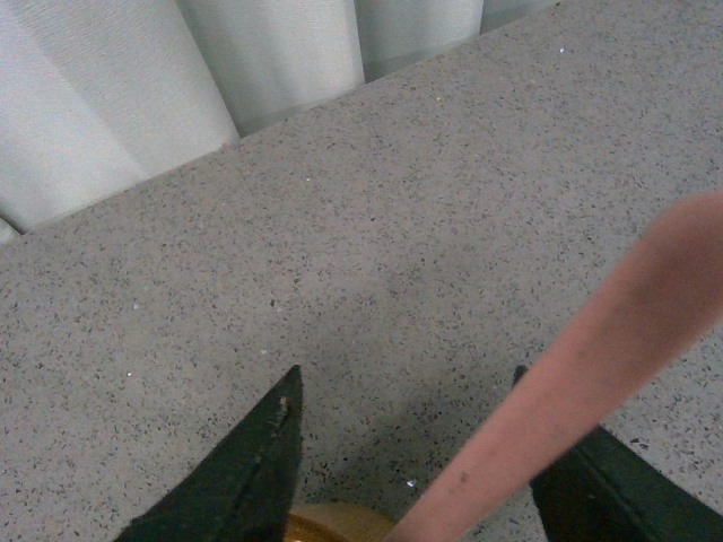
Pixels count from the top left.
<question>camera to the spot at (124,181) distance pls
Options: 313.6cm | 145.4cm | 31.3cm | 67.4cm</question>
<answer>31.3cm</answer>
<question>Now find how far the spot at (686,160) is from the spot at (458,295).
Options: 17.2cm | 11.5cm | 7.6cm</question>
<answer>17.2cm</answer>
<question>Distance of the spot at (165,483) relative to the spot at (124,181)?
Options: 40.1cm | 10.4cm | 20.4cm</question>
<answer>20.4cm</answer>
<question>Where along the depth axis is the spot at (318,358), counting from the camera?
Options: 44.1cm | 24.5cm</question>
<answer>24.5cm</answer>
